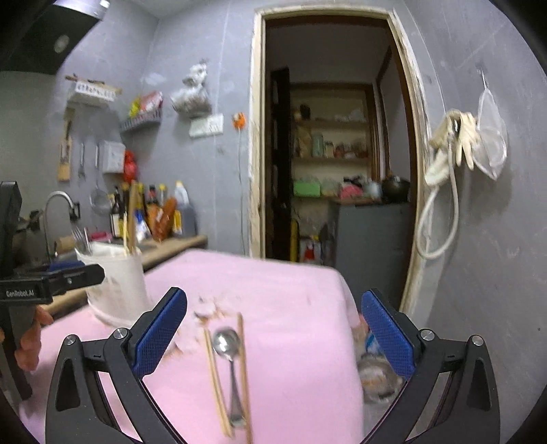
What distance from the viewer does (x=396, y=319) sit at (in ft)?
0.24

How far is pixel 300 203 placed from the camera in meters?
2.11

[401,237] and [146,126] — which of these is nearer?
[146,126]

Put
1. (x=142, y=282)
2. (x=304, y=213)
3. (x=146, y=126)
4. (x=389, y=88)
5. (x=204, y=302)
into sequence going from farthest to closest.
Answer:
(x=304, y=213) > (x=389, y=88) > (x=146, y=126) > (x=204, y=302) > (x=142, y=282)

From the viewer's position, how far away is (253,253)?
0.90 metres

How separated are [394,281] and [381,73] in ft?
5.71

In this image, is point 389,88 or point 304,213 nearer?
point 389,88

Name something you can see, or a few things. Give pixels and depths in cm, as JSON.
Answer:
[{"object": "spoon", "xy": [227, 343], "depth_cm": 25.0}]

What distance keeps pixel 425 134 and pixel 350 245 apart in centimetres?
72.1

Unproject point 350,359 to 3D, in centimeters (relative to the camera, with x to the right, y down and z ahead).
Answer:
(10.2, 17.0, 22.0)

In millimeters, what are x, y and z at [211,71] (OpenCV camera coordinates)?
(-294, -765, 785)

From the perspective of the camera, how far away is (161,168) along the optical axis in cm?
93.6

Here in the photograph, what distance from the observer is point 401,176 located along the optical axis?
4.200 ft

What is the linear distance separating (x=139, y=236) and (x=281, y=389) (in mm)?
867

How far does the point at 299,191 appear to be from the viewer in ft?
6.34

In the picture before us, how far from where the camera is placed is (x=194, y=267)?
0.53 m

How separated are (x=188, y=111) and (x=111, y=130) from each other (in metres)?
0.49

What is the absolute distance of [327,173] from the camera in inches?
79.44
